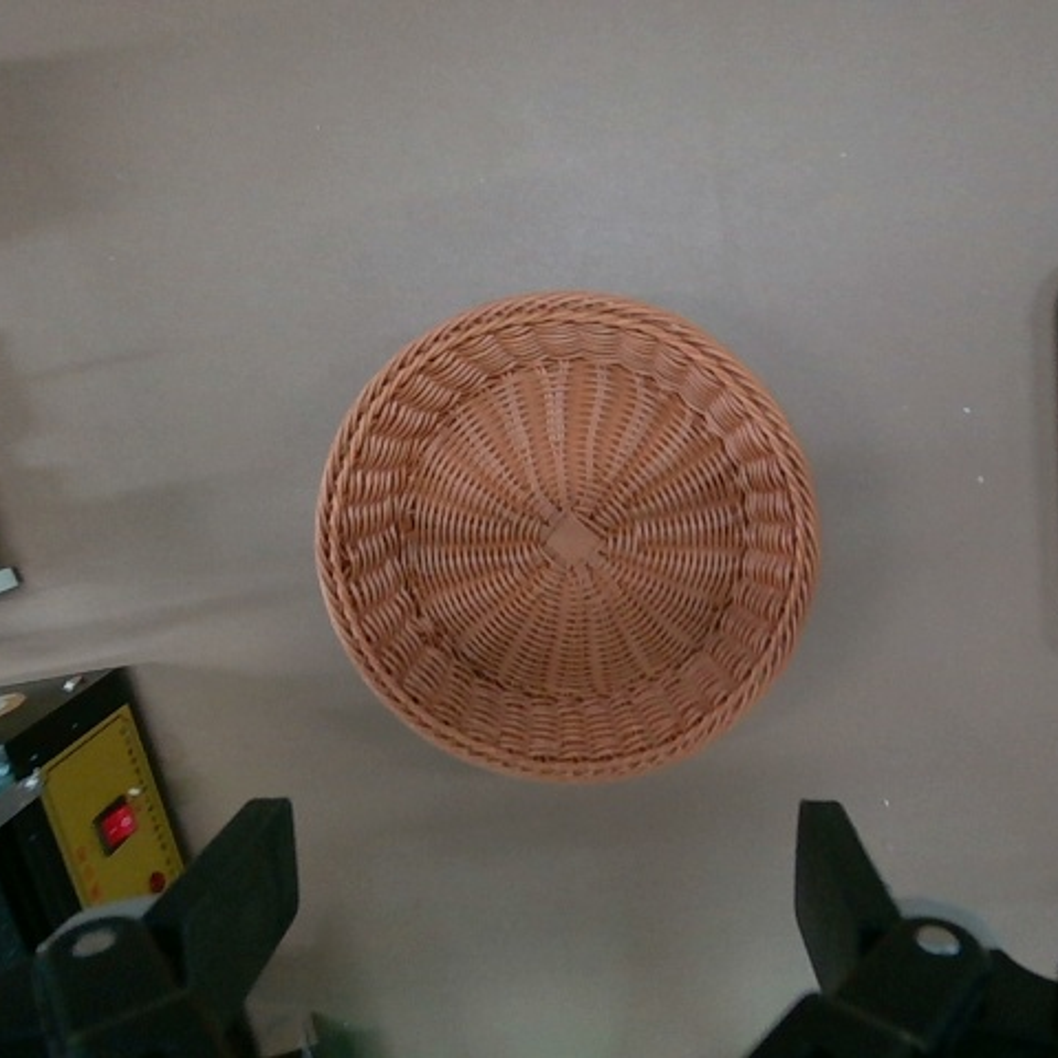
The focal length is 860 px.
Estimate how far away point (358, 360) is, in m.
0.53
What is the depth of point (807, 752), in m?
0.59
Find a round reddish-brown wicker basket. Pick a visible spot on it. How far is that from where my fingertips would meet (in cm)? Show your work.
Where the fingertips would meet: at (553, 814), depth ≈ 16.3 cm
Round reddish-brown wicker basket: at (569, 505), depth ≈ 53.7 cm
Forward = object depth - fingertip depth = 53.7 - 16.3 = 37.4 cm
Right of the fingertips ≈ -1.7 cm
Down from the fingertips ≈ -7.4 cm
Straight-line distance = sqrt(forward^2 + right^2 + down^2) = sqrt(37.4^2 + (-1.7)^2 + (-7.4)^2) = 38.2 cm
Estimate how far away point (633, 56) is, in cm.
48.6
